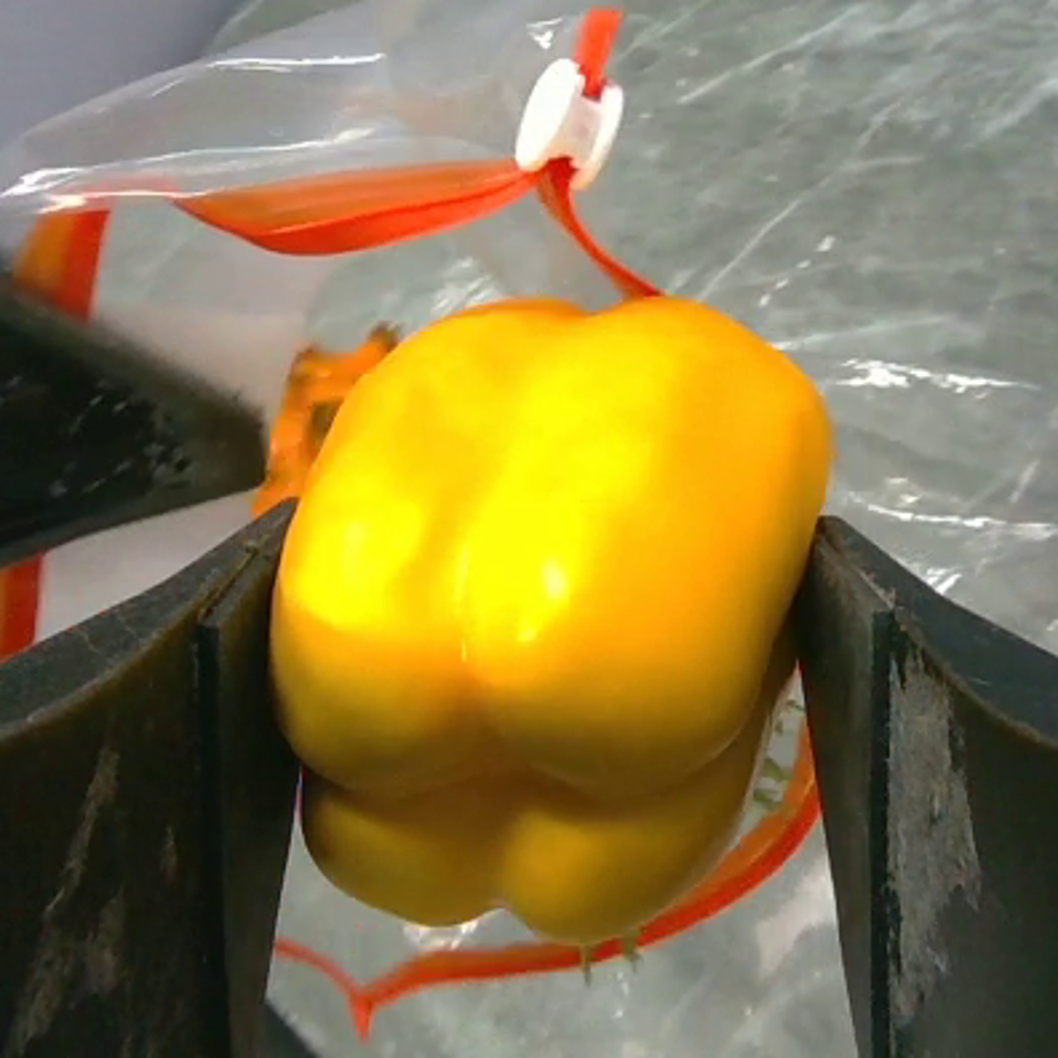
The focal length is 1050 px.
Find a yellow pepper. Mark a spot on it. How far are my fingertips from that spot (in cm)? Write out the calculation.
Where the fingertips would meet: pixel (588, 528), depth ≈ 14.9 cm
Yellow pepper: pixel (546, 551), depth ≈ 10.4 cm
Forward = object depth − fingertip depth = 10.4 − 14.9 = -4.5 cm
Right of the fingertips ≈ -0.3 cm
Down from the fingertips ≈ -0.3 cm
Straight-line distance = √(forward² + right² + down²) = √((-4.5)² + (-0.3)² + (-0.3)²) = 4.5 cm
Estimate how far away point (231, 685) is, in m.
0.10
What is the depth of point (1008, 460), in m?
0.33
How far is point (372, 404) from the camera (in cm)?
12.1
